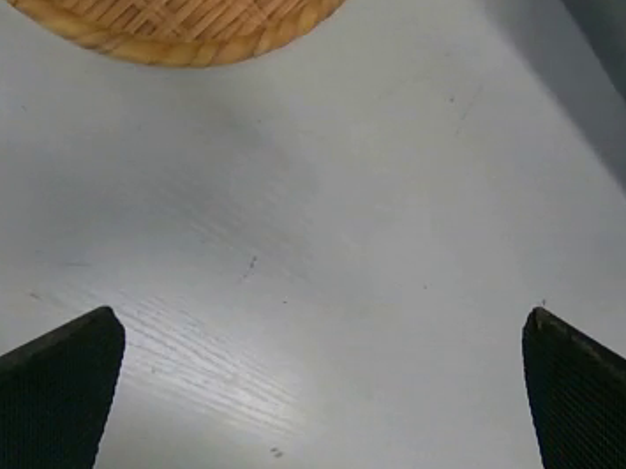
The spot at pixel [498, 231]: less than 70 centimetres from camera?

Yes

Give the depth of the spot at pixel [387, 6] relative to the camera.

30.1 centimetres

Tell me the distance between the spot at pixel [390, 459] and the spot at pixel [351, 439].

3.9 centimetres

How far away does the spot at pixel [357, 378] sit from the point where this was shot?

38.5 centimetres

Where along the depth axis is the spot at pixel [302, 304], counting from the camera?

34.8 centimetres

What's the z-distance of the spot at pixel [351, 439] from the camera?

40.3 centimetres

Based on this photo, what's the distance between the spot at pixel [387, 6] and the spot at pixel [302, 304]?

14.7 centimetres

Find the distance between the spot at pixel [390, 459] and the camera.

42.6 centimetres

